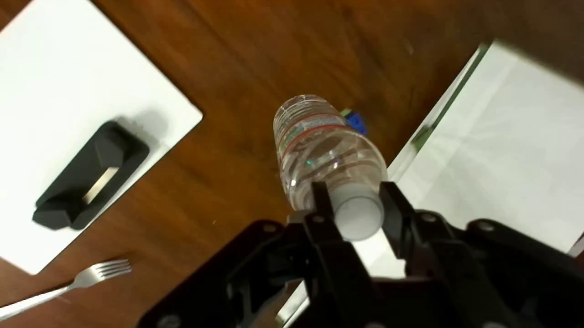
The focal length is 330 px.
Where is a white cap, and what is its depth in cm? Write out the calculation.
Pixel: (357, 207)
Opposite edges: (351, 183), (364, 239)
Size in pixels = sqrt((364 - 351)**2 + (239 - 183)**2) = 57 px
True size ~ 2.8 cm
Depth = focal length * true size / size in pixels = 330 * 2.8 / 57 = 16.2 cm
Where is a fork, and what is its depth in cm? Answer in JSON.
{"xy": [110, 269], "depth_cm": 46.2}
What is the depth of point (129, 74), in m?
0.391
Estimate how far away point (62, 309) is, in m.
0.461
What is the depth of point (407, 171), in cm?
49.1
